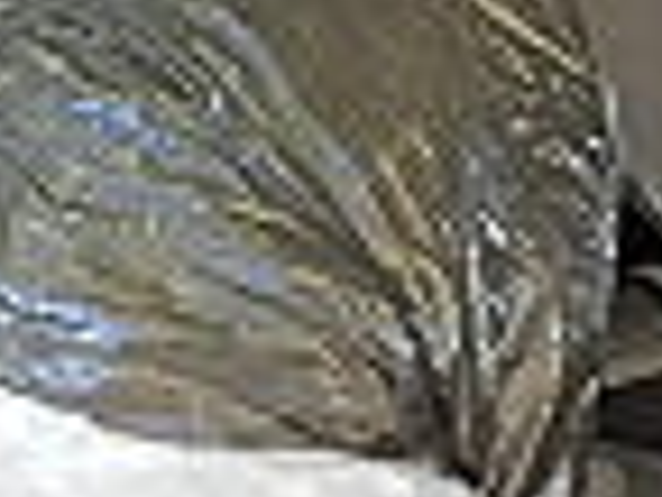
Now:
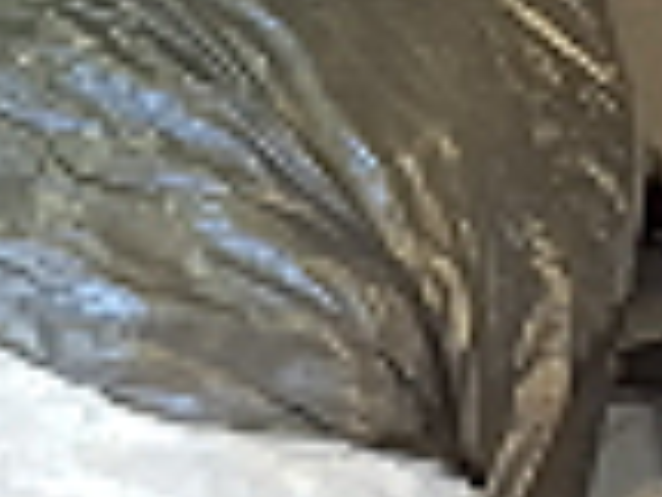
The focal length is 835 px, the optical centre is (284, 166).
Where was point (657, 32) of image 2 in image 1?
[636, 58]
